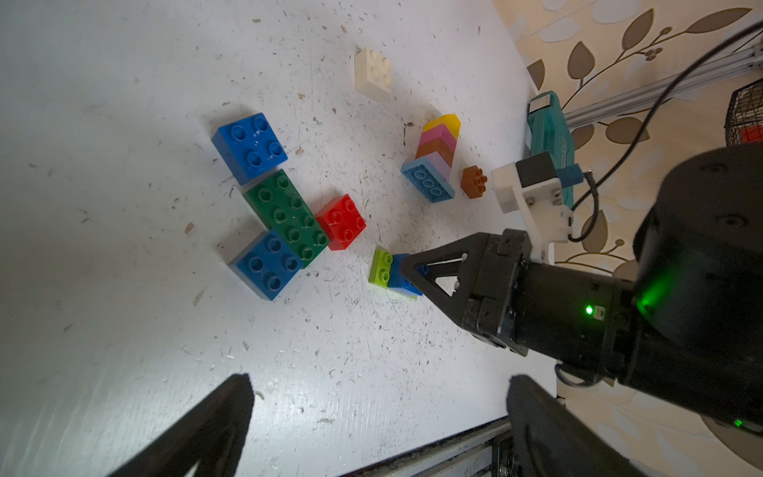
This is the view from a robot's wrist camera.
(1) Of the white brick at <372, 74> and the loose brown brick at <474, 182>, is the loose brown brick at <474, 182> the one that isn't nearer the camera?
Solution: yes
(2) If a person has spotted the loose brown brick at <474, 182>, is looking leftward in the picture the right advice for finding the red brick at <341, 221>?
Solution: yes
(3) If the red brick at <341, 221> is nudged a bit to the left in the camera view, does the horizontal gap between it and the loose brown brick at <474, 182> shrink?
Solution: no
